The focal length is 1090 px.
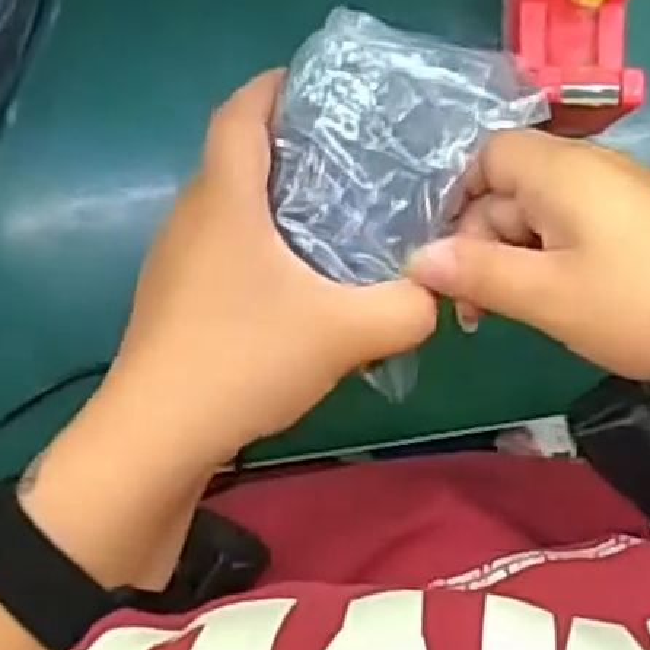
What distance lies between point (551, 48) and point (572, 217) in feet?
0.687

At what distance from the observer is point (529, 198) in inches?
12.83

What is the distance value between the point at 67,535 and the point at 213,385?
0.057 metres

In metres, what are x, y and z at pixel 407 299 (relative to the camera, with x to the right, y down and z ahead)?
(0.026, -0.008, 0.333)

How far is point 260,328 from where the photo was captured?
1.070ft

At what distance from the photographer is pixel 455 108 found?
0.336 metres

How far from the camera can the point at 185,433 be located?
321mm

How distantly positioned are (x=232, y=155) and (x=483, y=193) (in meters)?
0.081

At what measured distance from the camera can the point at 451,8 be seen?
640 mm

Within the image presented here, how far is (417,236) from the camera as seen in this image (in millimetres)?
338

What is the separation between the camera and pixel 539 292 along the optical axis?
1.033ft

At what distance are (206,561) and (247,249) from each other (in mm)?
107

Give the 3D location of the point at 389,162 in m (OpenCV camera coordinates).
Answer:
(0.020, -0.050, 0.332)

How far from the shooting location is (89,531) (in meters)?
0.315

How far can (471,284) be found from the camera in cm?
32.9

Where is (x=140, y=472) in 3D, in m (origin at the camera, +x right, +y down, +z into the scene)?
(-0.051, 0.041, 0.318)
